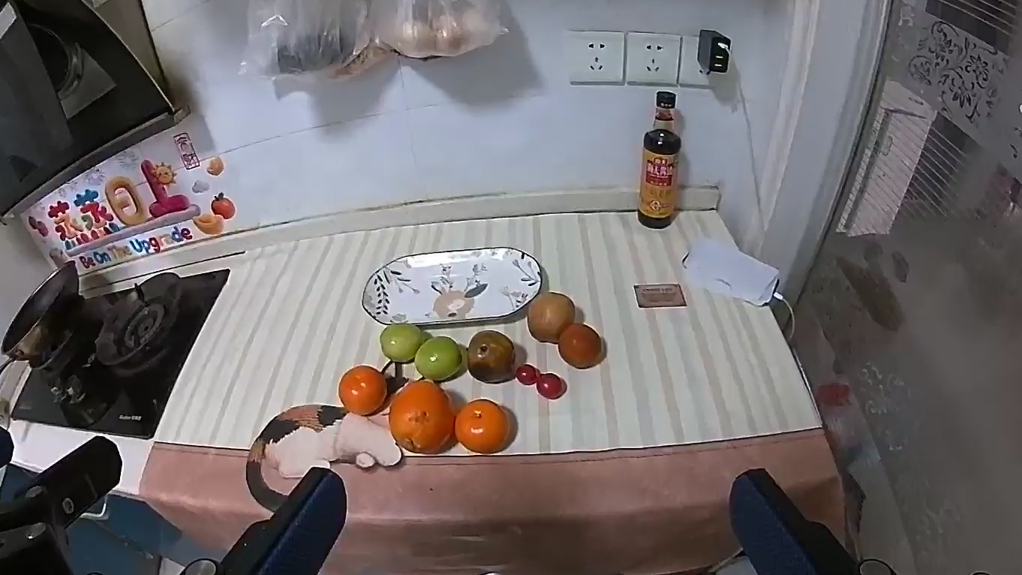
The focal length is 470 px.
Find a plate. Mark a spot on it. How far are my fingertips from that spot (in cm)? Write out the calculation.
Where the fingertips would meet: at (540, 467), depth ~ 12.9 cm
Plate: at (463, 284), depth ~ 71.6 cm
Forward = object depth - fingertip depth = 71.6 - 12.9 = 58.7 cm
Right of the fingertips ~ -11.5 cm
Down from the fingertips ~ -12.1 cm
Total distance = sqrt(forward**2 + right**2 + down**2) = sqrt(58.7**2 + (-11.5)**2 + (-12.1)**2) = 61.0 cm
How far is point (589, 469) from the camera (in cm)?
51.4
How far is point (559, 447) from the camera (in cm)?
53.4
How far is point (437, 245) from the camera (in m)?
0.798
